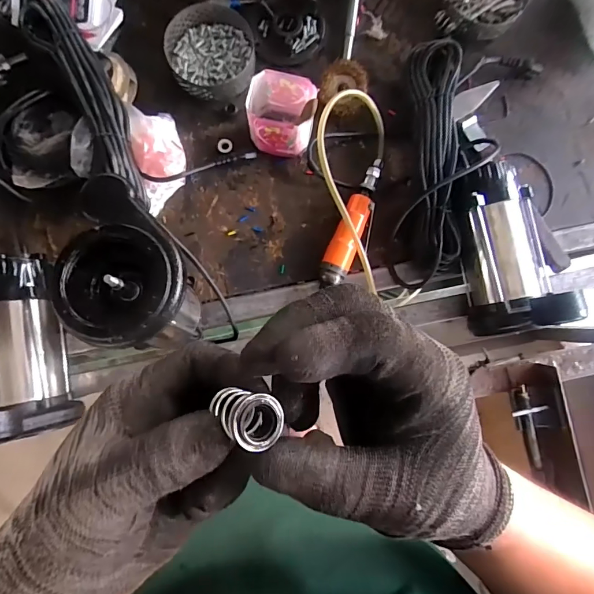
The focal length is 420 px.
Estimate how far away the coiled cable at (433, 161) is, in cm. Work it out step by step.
Opposite edges: (433, 40), (433, 274)
Real size ≈ 35.1 cm
Size in the image = 274 − 40 = 234 px
Depth = focal length × real size / size in the image = 420 × 35.1 / 234 = 63.0 cm
